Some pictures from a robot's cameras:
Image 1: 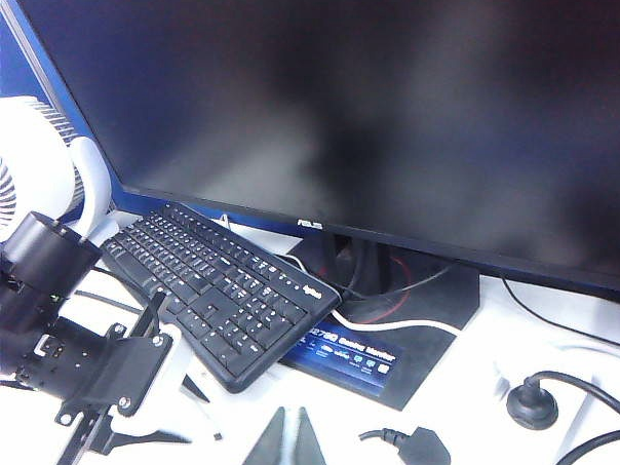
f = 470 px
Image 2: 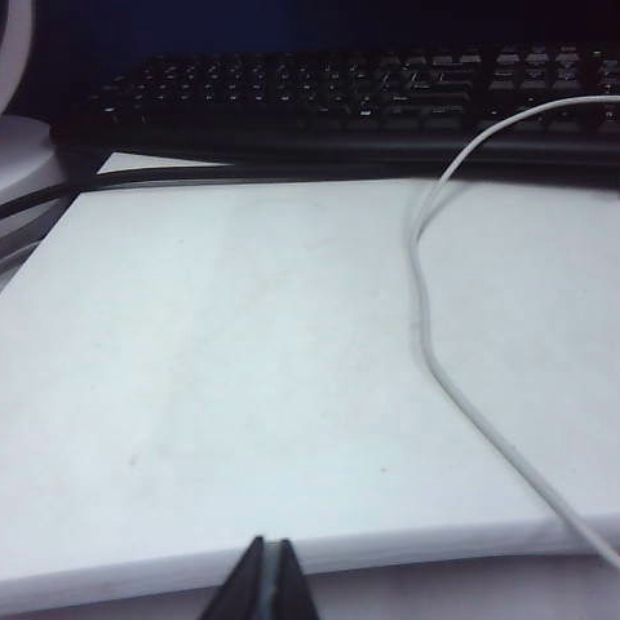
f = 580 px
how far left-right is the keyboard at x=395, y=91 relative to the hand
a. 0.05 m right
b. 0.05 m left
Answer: a
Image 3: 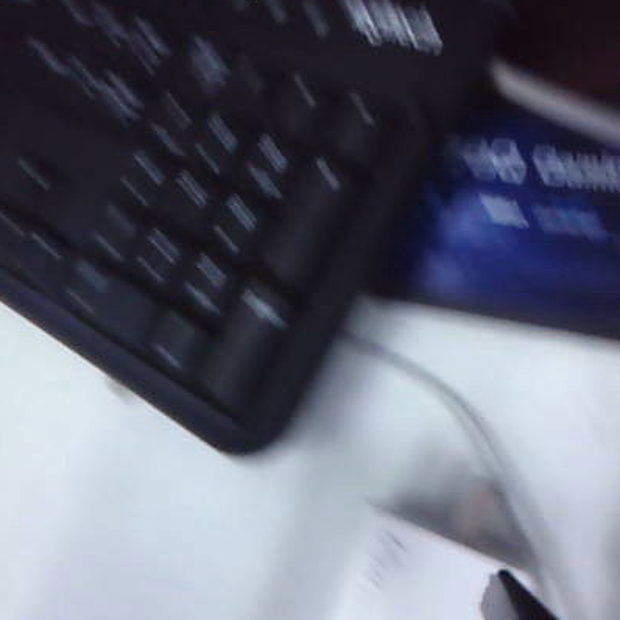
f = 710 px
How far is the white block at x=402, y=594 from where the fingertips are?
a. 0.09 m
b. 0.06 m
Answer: a
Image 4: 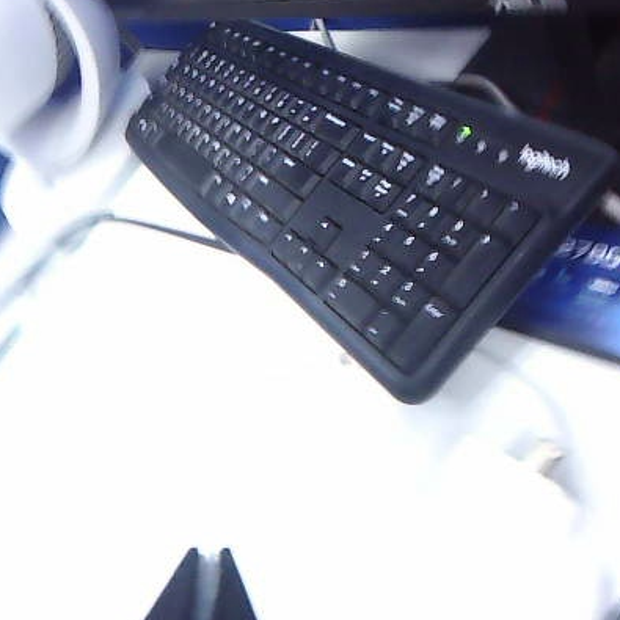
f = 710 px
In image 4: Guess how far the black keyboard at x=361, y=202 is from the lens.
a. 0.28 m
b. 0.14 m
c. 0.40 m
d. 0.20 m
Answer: c
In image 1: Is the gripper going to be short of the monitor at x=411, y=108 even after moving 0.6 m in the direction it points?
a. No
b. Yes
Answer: a
